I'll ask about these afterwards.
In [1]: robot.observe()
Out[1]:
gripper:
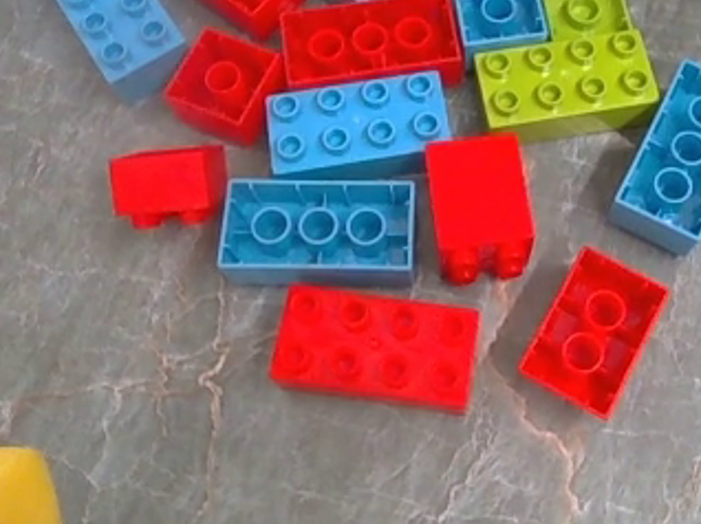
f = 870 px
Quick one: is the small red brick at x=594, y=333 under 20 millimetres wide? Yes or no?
No.
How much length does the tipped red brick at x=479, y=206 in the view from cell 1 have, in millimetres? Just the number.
50
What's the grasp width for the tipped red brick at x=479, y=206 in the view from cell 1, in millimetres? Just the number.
32
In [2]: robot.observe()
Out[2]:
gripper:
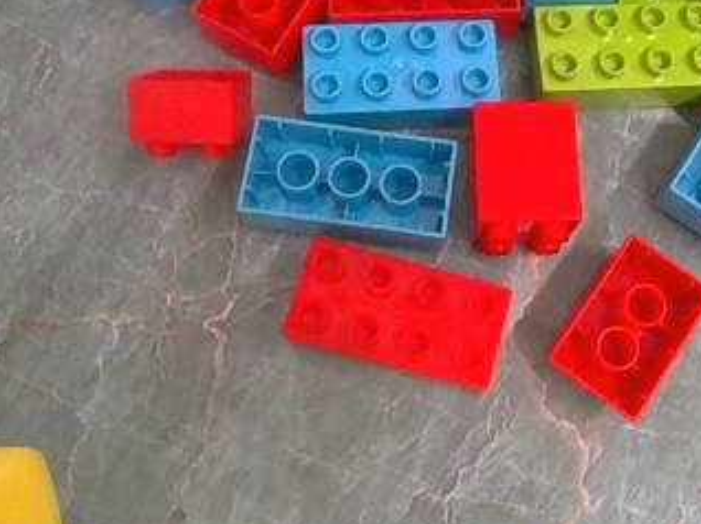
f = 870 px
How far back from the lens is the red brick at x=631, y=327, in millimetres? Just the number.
265
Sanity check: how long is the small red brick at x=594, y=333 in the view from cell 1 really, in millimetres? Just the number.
48
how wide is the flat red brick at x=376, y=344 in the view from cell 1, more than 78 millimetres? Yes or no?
No.
